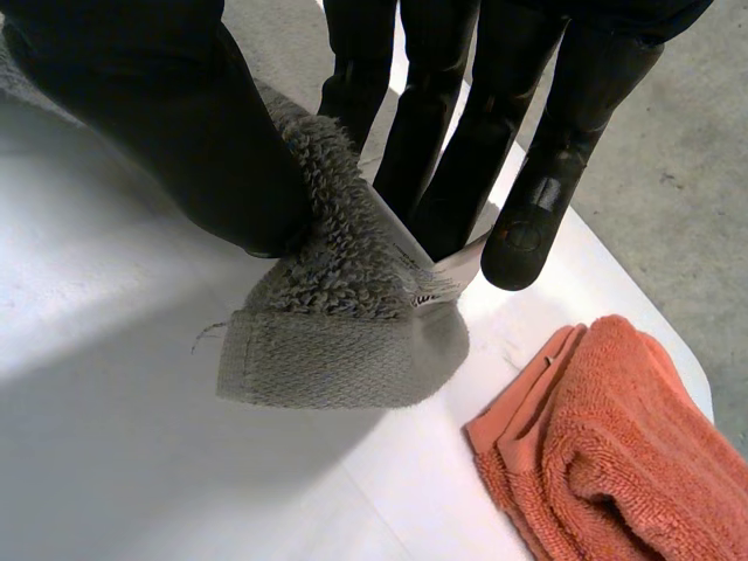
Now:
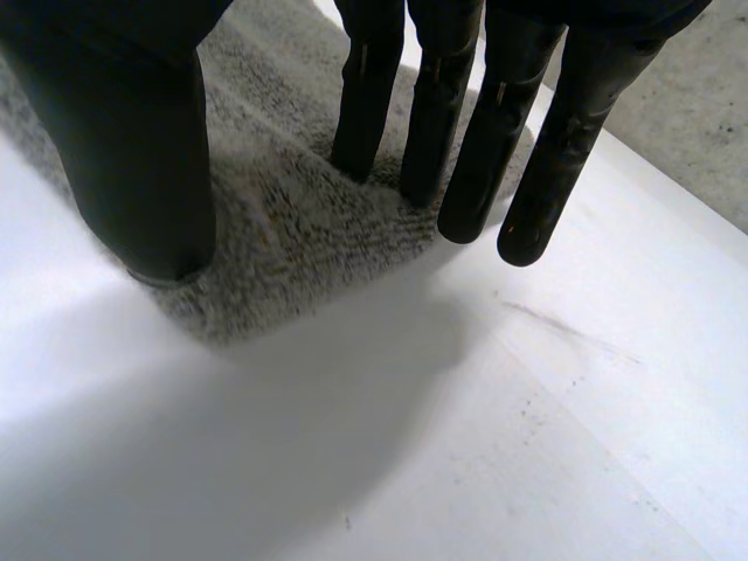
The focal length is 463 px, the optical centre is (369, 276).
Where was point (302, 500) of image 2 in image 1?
out of view
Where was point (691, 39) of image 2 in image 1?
out of view
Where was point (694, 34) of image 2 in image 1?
out of view
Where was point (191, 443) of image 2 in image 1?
out of view
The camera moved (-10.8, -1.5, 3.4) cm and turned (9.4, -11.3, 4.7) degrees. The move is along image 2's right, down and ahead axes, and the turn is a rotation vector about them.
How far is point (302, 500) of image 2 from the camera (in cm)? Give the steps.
In image 1: out of view, so can't triangulate
Depth ≈ 11.2 cm
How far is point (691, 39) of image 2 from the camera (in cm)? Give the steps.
In image 1: out of view, so can't triangulate
Depth ≈ 54.2 cm
